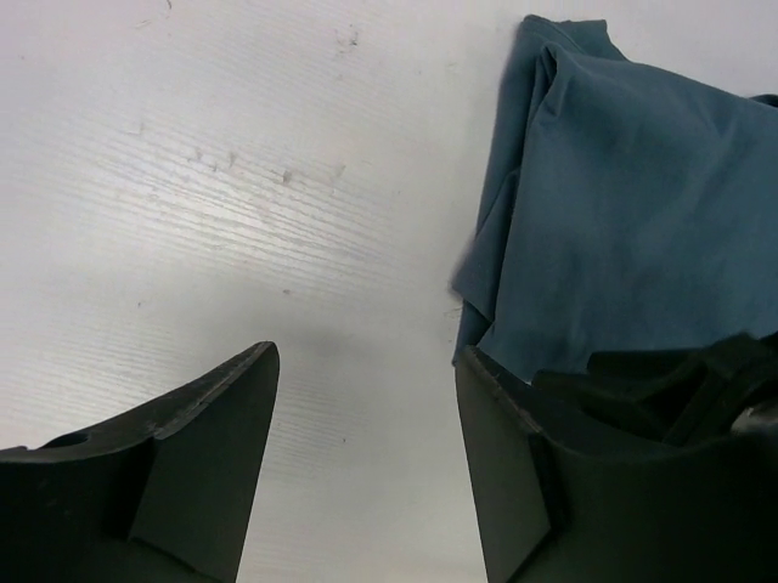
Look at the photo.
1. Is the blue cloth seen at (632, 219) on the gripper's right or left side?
right
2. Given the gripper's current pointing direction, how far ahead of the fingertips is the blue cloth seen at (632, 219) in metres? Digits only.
0.143
